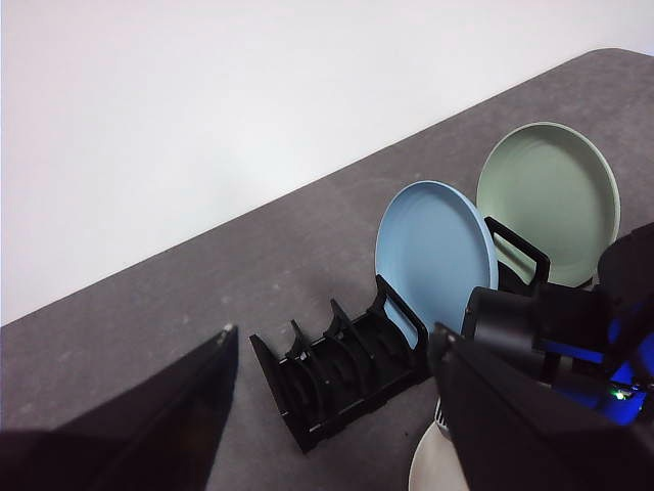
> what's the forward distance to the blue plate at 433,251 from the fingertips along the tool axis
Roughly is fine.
About 0.40 m along the axis.
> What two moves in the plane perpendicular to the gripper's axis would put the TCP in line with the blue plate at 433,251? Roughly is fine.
The gripper should go 0.12 m right and 0.13 m down.
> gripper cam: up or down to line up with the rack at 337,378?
Down.
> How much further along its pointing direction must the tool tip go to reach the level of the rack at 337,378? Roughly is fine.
0.35 m more.
